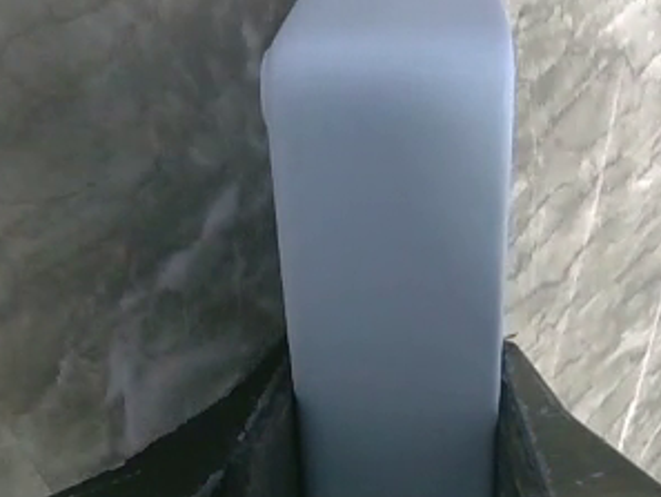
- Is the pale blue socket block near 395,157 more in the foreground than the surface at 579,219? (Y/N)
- Y
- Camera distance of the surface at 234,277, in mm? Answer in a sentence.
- Seen from the camera, the surface at 234,277 lies at a depth of 141 millimeters.
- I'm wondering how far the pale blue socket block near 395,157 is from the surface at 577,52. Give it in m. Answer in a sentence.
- The estimated distance from the pale blue socket block near 395,157 to the surface at 577,52 is 0.084 meters.
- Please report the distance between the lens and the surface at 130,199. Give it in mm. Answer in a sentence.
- Along the camera's viewing axis, the surface at 130,199 is 126 millimeters out.
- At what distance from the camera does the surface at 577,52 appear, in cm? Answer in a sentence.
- From the viewpoint of this photo, the surface at 577,52 is 16.4 centimeters away.
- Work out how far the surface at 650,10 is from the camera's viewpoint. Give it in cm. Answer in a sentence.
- The z-distance from the camera to the surface at 650,10 is 17.2 centimeters.
